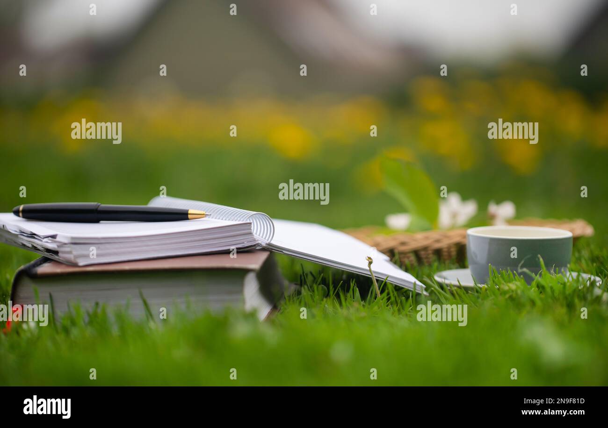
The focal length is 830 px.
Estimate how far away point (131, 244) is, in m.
0.598
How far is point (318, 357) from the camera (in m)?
0.518
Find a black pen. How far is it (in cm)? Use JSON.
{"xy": [102, 213], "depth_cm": 65.1}
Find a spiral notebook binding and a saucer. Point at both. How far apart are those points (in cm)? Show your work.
Spiral notebook binding: pixel (224, 213), depth ≈ 66.1 cm
Saucer: pixel (468, 279), depth ≈ 69.1 cm
Difference in the image plane ≈ 20.7 cm
Depth difference = 69.1 - 66.1 = 3.0 cm
Distance = √(difference in the image plane² + depth difference²) = √(20.7² + 3.0²) = 20.9 cm
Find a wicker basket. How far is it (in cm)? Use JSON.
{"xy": [446, 240], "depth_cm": 76.6}
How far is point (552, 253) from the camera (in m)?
0.648
